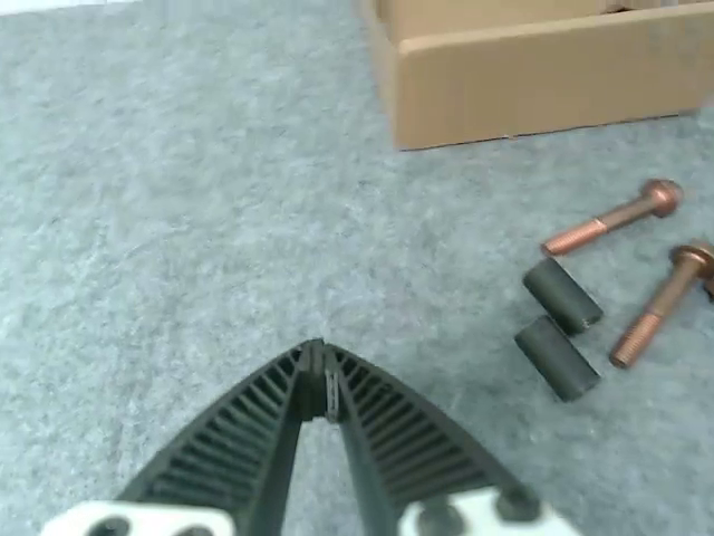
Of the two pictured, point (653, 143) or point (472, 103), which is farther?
point (653, 143)

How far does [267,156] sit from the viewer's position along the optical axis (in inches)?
11.90

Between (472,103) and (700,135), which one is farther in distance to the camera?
(700,135)

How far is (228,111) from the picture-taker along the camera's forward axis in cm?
32.7

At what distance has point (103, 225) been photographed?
27.9cm

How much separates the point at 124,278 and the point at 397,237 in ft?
0.467

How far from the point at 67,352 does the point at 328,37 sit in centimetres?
27.2

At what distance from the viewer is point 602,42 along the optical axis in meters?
0.242

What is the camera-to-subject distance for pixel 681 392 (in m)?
0.212

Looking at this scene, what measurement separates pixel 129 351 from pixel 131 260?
0.053m

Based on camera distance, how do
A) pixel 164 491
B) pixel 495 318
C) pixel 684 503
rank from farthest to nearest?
pixel 495 318
pixel 684 503
pixel 164 491

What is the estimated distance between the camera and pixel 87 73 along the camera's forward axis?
0.360 meters

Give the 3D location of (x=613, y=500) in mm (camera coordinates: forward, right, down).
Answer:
(192, 98, 88)

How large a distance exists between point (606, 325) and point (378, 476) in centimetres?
18.3

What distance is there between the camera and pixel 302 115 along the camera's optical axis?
0.321 m

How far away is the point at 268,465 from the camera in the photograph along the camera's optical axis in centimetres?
8.7

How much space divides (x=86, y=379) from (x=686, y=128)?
350 mm

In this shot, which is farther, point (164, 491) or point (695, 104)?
point (695, 104)

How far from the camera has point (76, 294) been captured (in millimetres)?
255

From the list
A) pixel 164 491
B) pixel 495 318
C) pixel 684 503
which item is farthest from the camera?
pixel 495 318

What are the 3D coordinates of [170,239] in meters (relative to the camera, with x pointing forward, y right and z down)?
(0.270, -0.099, -0.016)

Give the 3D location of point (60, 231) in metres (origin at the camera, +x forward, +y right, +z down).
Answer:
(0.279, -0.163, -0.020)

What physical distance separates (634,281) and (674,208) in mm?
46
